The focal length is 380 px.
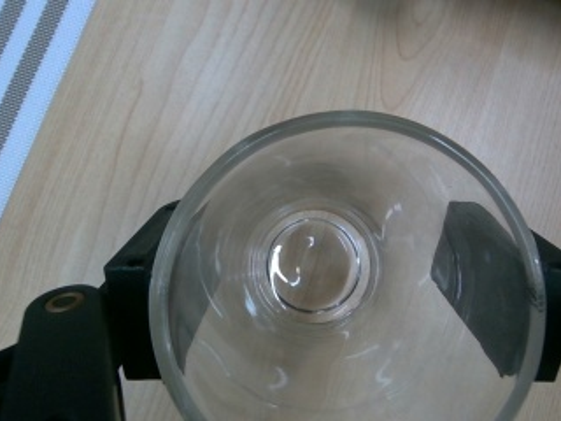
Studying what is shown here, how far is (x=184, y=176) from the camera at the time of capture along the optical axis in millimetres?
198

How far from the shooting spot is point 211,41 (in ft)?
0.68

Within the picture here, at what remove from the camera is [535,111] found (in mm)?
193

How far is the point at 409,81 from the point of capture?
19.9 centimetres

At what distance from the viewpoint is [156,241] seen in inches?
3.28

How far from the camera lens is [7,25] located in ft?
0.70

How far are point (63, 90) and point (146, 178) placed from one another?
2.66 inches

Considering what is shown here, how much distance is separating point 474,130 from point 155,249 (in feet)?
0.58

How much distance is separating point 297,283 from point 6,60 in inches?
7.81

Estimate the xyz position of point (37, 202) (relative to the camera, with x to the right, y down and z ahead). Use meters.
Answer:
(-0.126, -0.004, 0.200)

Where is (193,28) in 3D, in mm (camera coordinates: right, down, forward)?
(-47, -99, 209)

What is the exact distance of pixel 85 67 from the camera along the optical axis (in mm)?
208

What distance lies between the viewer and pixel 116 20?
211mm

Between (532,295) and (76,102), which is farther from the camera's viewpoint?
(76,102)

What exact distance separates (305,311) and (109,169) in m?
0.12

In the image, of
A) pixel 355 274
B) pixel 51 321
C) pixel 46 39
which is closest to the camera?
pixel 51 321

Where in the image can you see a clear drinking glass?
(347, 272)

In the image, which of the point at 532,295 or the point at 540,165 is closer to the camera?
the point at 532,295
